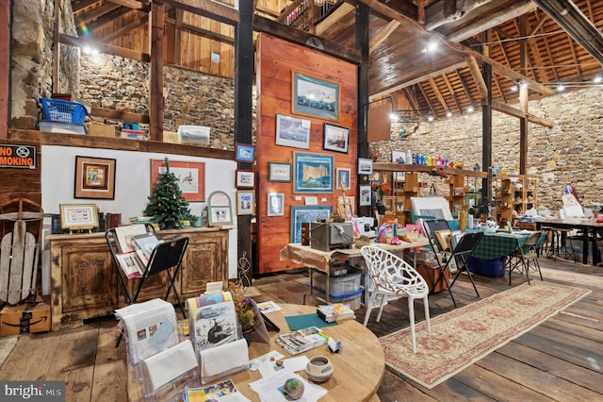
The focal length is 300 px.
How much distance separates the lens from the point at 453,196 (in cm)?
784

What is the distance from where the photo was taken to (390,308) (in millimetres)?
3682

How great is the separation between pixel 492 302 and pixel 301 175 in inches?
131

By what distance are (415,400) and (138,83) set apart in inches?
365

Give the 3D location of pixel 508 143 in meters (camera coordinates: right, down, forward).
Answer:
(7.85, -2.16, 11.51)

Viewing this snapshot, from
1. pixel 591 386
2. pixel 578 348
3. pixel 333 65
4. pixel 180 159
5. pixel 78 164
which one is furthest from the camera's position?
pixel 333 65

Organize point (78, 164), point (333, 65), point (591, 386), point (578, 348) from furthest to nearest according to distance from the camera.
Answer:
1. point (333, 65)
2. point (78, 164)
3. point (578, 348)
4. point (591, 386)

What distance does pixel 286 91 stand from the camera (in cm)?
519

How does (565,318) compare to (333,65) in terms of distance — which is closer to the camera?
(565,318)

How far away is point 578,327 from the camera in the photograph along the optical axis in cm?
316

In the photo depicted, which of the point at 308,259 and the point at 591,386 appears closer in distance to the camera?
the point at 591,386

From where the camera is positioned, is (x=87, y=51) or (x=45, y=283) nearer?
(x=45, y=283)

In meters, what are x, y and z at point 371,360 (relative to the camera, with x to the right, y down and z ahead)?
(0.34, 0.78, 1.49)

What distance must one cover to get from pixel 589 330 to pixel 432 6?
6.12m

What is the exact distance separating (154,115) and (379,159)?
32.1 ft

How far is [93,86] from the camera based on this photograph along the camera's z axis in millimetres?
7723

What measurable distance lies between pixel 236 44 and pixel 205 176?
6.53 ft

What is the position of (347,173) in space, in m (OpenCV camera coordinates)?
(0.89, -0.54, 5.89)

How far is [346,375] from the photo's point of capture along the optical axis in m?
1.36

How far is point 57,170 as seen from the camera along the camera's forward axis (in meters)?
3.32

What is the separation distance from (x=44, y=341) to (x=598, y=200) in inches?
533

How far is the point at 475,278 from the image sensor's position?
5098 millimetres

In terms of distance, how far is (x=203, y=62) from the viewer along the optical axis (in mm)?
9094
